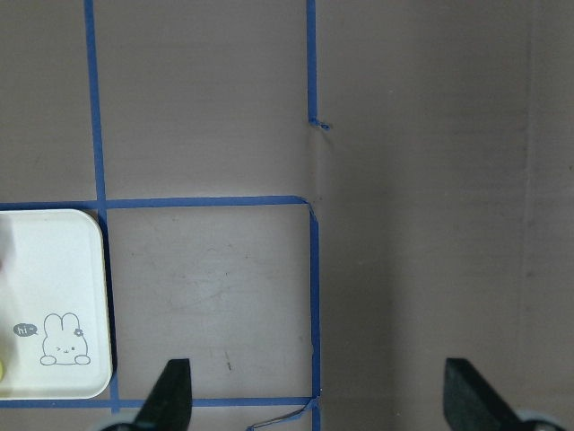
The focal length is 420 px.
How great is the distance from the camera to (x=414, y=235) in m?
0.47

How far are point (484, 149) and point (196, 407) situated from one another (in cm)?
44.6

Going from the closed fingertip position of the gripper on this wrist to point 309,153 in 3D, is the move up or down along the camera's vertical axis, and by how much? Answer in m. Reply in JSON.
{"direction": "up", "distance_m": 0.129}

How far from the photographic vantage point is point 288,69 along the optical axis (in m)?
0.45

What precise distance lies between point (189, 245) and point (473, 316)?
0.34m

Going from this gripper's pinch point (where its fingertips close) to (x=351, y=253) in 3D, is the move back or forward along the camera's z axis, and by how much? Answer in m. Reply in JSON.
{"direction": "forward", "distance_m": 0.314}

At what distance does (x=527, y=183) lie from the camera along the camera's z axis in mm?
465

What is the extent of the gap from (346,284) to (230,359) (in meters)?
0.16

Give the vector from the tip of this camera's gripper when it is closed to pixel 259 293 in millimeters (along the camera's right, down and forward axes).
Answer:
(-47, 30, 320)

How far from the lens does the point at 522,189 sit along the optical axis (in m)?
0.47

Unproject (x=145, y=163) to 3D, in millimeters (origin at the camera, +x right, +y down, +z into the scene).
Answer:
(-161, -60, 466)

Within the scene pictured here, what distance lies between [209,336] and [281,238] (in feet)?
0.47

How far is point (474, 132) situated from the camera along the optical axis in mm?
459

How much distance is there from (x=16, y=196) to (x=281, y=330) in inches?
13.32

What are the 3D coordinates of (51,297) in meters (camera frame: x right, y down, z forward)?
(-0.275, 0.093, 0.481)

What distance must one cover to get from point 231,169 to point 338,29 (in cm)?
19.1

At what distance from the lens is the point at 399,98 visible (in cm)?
45.6

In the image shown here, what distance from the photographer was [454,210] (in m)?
0.47

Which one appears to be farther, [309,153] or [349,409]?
[349,409]

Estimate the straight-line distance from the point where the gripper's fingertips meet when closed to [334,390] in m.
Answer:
0.36

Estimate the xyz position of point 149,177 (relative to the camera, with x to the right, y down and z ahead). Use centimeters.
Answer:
(-15.7, -4.5, 46.7)

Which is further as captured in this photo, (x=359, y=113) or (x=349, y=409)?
(x=349, y=409)

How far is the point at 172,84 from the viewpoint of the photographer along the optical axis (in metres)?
0.46

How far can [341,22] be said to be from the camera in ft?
1.47
